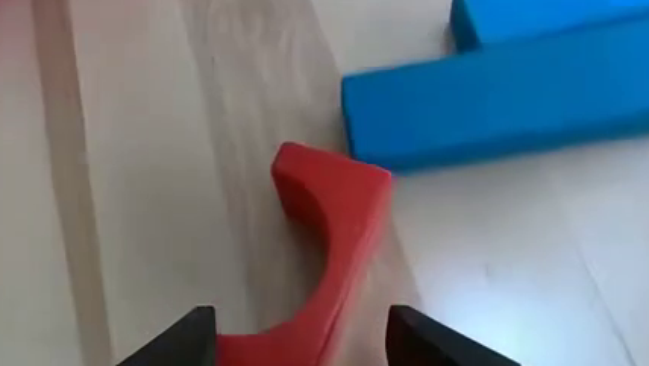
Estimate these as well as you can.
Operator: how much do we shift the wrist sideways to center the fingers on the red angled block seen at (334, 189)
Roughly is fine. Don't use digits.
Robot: One centimetre right
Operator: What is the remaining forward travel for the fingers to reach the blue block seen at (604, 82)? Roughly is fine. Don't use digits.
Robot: Four centimetres
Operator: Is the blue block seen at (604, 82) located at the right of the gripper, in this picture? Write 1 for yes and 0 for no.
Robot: 1
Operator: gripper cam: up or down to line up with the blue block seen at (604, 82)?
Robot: Up
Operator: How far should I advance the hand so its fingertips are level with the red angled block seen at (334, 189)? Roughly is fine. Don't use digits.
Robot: Two centimetres
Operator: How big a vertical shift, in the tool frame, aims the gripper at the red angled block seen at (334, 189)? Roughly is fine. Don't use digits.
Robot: Three centimetres up
